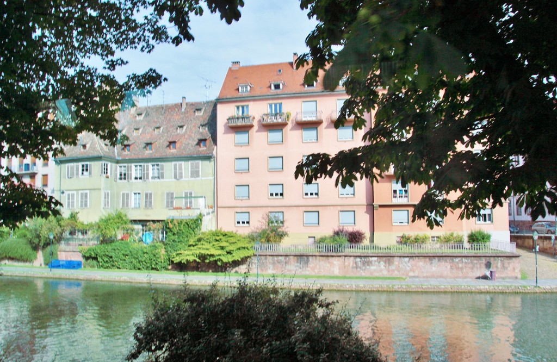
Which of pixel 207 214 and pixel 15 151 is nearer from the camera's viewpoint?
pixel 15 151

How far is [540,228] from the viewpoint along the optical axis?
40.2 meters

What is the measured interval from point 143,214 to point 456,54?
36798mm

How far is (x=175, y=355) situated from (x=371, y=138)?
417 centimetres

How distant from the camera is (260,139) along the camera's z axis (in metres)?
34.9

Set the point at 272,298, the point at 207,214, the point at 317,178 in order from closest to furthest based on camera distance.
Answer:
1. the point at 317,178
2. the point at 272,298
3. the point at 207,214

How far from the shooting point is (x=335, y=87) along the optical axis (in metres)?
2.41

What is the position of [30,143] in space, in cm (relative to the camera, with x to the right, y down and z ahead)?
(-460, -69, 877)

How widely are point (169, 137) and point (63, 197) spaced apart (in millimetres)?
9923

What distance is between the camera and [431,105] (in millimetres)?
7742

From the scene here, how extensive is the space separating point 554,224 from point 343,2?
4104 centimetres

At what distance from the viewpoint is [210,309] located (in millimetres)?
6574

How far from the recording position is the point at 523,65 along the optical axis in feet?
17.3

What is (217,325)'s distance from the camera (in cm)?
629

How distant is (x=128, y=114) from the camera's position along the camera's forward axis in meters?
41.7

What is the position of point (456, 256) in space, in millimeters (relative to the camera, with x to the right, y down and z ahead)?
(10020, 4237, 26578)

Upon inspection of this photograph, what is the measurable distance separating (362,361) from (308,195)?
27766mm

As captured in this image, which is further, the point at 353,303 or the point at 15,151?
the point at 353,303

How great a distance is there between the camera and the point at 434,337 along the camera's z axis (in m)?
14.0

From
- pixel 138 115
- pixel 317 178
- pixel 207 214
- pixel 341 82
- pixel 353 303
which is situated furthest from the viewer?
pixel 138 115

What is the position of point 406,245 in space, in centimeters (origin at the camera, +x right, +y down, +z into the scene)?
(746, 380, 2762)

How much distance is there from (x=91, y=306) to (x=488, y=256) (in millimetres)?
20533

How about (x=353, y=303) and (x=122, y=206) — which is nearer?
(x=353, y=303)
